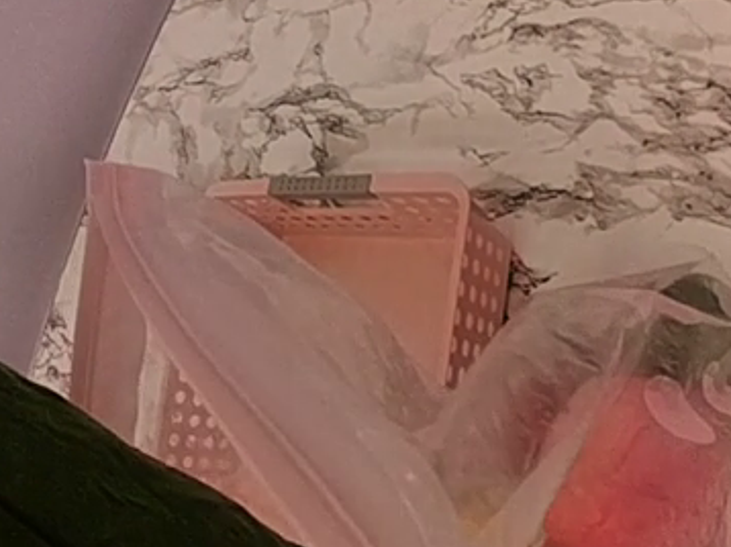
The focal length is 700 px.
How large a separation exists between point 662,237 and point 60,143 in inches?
25.52

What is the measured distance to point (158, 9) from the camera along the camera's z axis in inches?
30.19

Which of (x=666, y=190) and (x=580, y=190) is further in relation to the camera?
(x=580, y=190)

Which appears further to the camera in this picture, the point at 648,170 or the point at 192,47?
the point at 192,47

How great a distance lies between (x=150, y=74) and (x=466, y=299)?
497 mm

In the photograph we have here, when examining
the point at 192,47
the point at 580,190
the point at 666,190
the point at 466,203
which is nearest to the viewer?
the point at 466,203

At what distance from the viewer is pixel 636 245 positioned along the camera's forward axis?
38.8cm

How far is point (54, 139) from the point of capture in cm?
73.9

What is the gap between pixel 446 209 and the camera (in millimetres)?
397

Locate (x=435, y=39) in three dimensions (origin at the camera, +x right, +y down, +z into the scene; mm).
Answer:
(51, -174, 504)

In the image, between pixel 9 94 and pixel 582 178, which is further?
pixel 9 94

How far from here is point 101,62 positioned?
0.759 meters

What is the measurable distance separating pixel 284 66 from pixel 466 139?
20.4 cm

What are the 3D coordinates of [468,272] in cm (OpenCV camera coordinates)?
(5.4, 0.0, 36.9)

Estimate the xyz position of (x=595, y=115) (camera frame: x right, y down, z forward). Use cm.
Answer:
(14.4, -10.0, 42.0)

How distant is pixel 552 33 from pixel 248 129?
274mm

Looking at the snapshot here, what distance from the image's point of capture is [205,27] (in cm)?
67.3

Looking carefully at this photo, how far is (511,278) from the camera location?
428 millimetres

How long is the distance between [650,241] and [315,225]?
0.745 feet

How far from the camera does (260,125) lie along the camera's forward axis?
1.927 ft

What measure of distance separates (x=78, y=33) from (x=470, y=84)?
0.493 m

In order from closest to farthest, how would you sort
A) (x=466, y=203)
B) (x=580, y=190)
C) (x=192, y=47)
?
(x=466, y=203) < (x=580, y=190) < (x=192, y=47)

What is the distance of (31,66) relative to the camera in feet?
2.273
